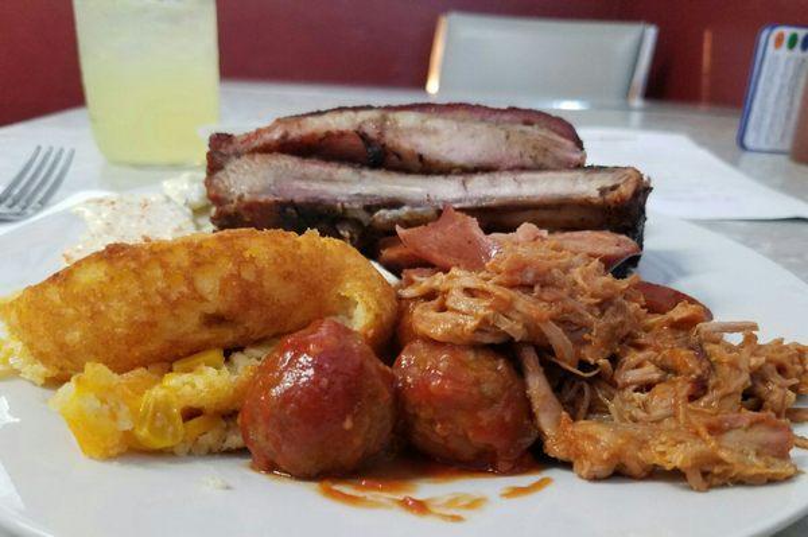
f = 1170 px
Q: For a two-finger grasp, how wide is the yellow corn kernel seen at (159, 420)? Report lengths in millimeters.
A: About 9 mm.
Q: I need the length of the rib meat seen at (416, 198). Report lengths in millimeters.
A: About 130 mm.
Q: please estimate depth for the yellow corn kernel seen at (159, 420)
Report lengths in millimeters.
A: About 246 mm.
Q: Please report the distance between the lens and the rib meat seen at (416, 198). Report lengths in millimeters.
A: About 355 mm.
